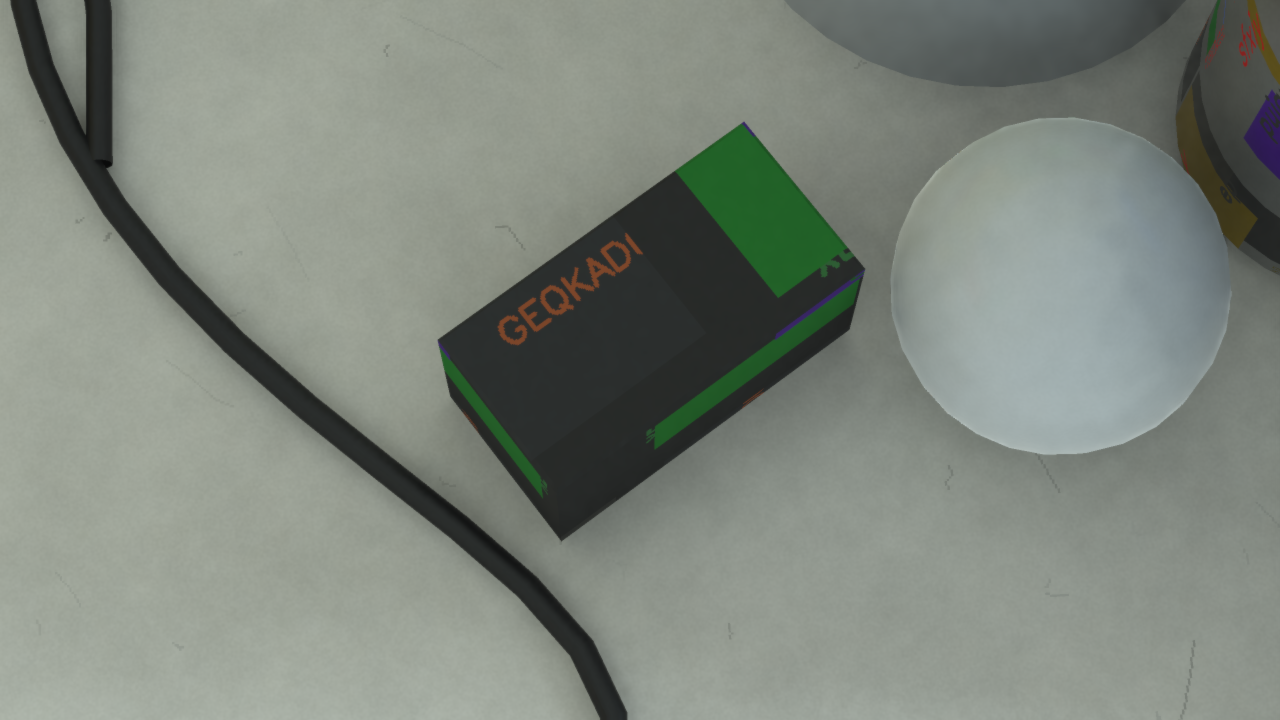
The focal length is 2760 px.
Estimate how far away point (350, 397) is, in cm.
57.5
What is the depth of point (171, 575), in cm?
56.4
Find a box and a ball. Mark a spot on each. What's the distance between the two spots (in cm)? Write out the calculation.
Box: at (652, 330), depth ≈ 53.5 cm
Ball: at (1060, 286), depth ≈ 51.4 cm
Offset in the image plane ≈ 7.6 cm
Depth offset = 53.5 − 51.4 = 2.1 cm
Distance = √(offset in the image plane² + depth offset²) = √(7.6² + 2.1²) = 7.9 cm
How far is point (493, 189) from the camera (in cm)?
58.8
